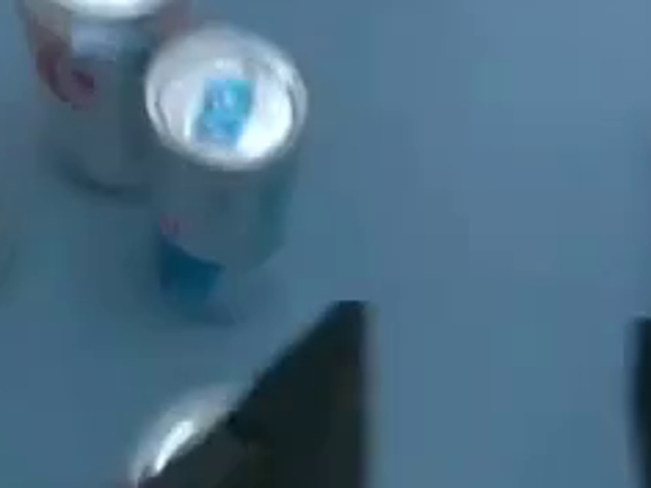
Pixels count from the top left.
Find the depth of pixel column 26, row 409. (Unit: cm) Just the number.
Answer:
36.4
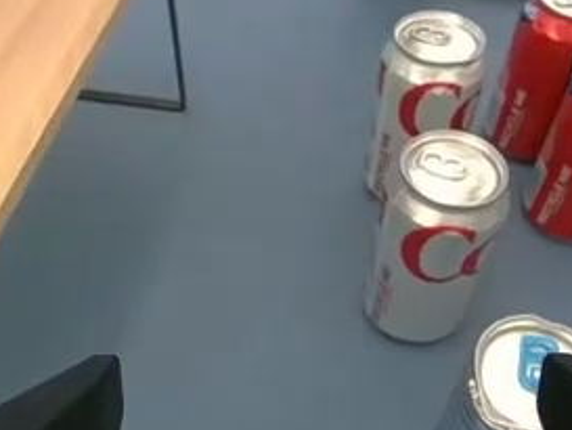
Find the depth of pixel column 516, row 330. (Unit: cm) Just the number.
Answer:
27.6
